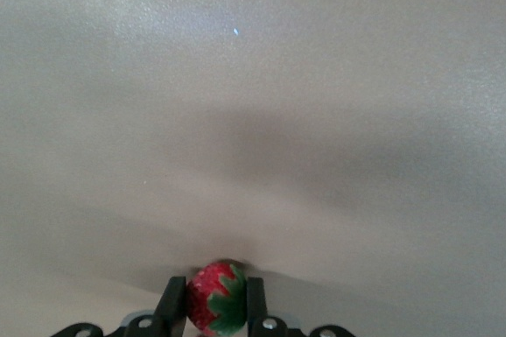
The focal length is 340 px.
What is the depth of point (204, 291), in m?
0.144
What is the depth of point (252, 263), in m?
0.162
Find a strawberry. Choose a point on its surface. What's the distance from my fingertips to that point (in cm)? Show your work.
Where the fingertips would meet: at (218, 298), depth ≈ 16.4 cm
Strawberry: at (215, 295), depth ≈ 14.2 cm
Forward = object depth - fingertip depth = 14.2 - 16.4 = -2.2 cm
Right of the fingertips ≈ 0.0 cm
Down from the fingertips ≈ -0.9 cm
Straight-line distance = √(forward² + right² + down²) = √((-2.2)² + 0.0² + (-0.9)²) = 2.4 cm
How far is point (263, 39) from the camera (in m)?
0.135
